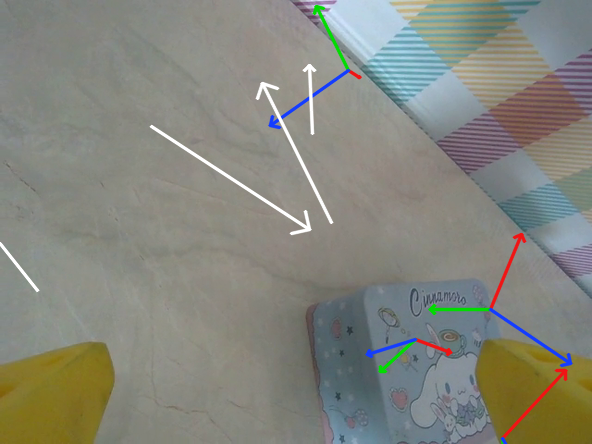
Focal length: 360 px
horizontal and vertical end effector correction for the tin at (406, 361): right: 3.3 in; down: 5.2 in
